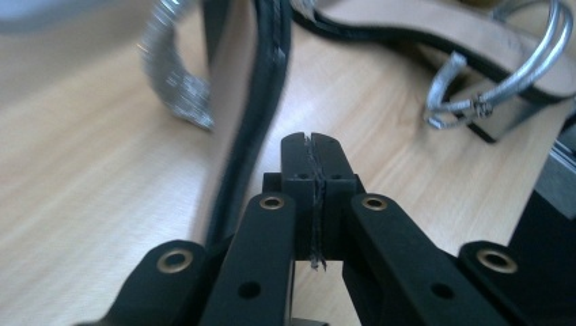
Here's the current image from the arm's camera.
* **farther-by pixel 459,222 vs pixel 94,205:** 37mm.
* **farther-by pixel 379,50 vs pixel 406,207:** 55mm.
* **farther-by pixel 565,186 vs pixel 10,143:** 914mm.
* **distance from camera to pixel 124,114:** 172mm.
